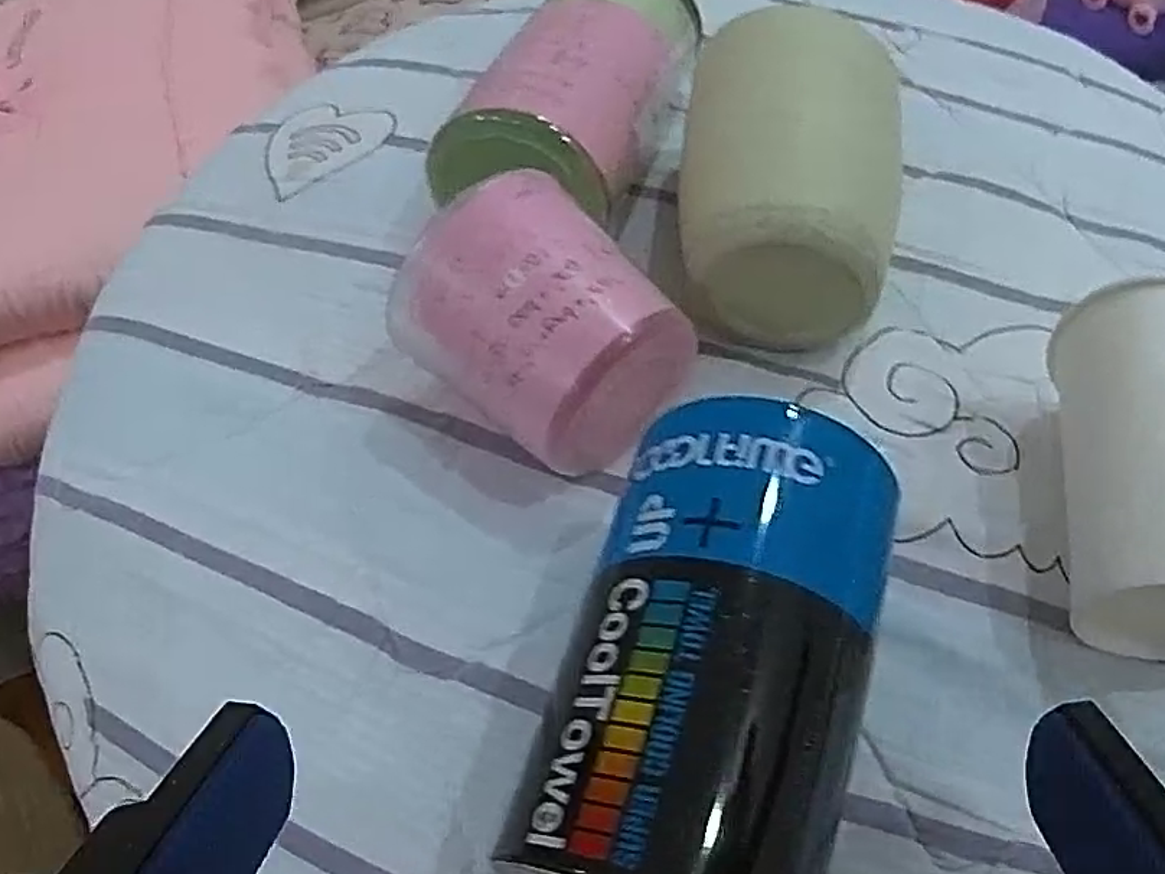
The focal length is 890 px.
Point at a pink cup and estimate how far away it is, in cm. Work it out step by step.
Location: (516, 302)
Edges: (473, 402), (611, 239)
Apparent size = sqrt((611 - 473)^2 + (402 - 239)^2) = 214 px
Real size: about 5.8 cm
Distance = focal length * real size / apparent size = 890 * 5.8 / 214 = 24.1 cm
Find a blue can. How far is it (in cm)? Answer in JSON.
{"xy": [676, 811], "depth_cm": 14.0}
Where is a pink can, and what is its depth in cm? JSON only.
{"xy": [565, 101], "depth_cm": 26.8}
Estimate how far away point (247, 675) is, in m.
0.216
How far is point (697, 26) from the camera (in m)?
0.343
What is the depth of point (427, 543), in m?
0.240
